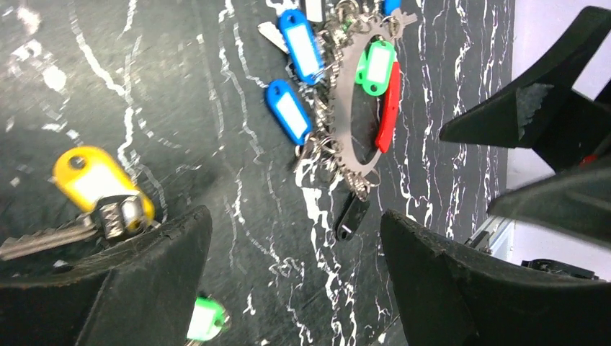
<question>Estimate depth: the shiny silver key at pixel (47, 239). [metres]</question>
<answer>It's about 0.126 metres away.</answer>
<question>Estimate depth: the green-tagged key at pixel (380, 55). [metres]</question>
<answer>It's about 0.260 metres away.</answer>
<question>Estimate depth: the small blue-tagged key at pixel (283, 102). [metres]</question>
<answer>It's about 0.201 metres away.</answer>
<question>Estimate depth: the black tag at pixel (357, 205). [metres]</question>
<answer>It's about 0.273 metres away.</answer>
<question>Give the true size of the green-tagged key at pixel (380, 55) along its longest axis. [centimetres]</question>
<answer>around 4.9 centimetres</answer>
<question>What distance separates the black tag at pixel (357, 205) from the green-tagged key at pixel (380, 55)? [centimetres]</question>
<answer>Roughly 12.9 centimetres in a straight line.</answer>
